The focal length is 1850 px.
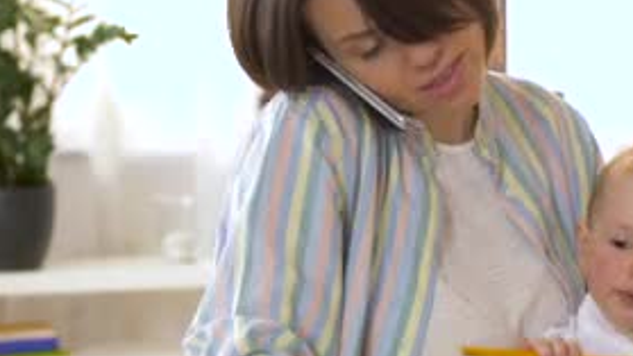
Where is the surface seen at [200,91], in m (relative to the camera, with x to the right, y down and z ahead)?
(-0.34, -0.25, 5.45)

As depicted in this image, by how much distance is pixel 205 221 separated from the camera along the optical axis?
5.45 metres

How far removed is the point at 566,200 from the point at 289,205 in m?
0.35

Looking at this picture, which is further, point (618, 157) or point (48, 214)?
point (48, 214)

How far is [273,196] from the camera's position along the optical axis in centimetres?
165

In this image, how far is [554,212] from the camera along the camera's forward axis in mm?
1867

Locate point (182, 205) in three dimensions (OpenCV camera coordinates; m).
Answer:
(-0.40, 0.08, 5.51)

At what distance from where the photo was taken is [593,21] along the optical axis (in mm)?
5563

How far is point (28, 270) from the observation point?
497 cm

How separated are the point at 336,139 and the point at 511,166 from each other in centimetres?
23

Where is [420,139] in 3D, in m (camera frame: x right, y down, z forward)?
(0.10, -0.04, 1.80)

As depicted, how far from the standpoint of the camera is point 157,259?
5.30 meters

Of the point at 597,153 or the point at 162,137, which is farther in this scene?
the point at 162,137

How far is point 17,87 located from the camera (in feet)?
15.8

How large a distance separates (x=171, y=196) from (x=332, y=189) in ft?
12.7

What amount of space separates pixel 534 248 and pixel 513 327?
0.10m

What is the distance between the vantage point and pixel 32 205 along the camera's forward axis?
16.1 ft

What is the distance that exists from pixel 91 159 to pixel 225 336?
3937 millimetres

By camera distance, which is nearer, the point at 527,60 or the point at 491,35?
the point at 491,35

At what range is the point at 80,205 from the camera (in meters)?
5.53

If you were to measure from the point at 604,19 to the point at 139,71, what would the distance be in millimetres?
1401
